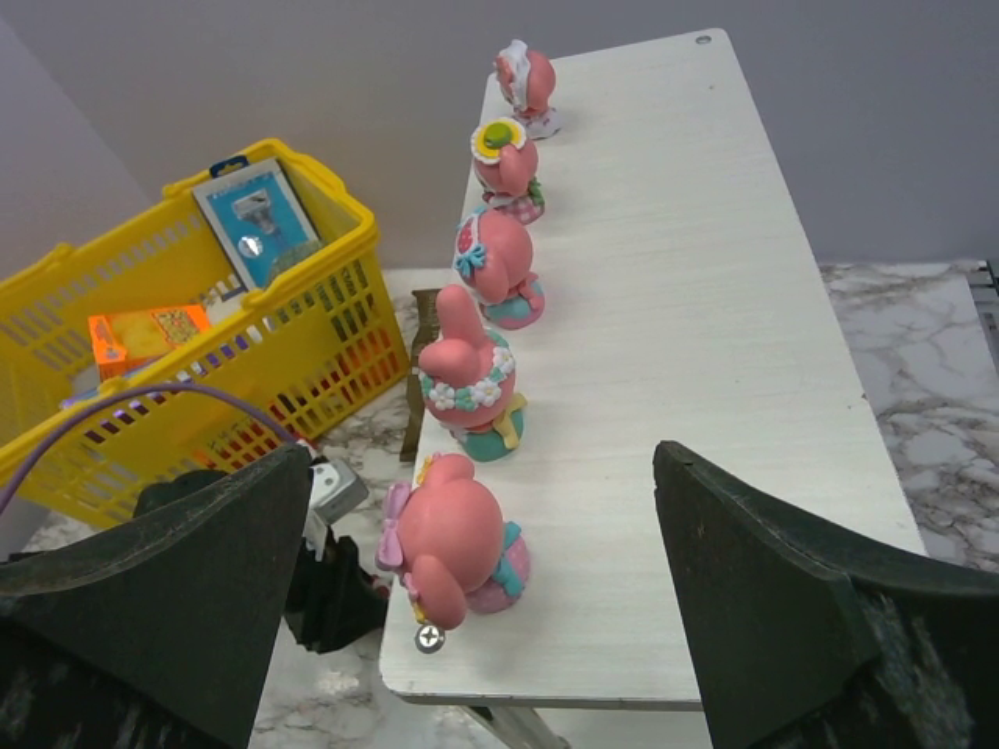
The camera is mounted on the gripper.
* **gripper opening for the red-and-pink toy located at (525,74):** 0.03 meters
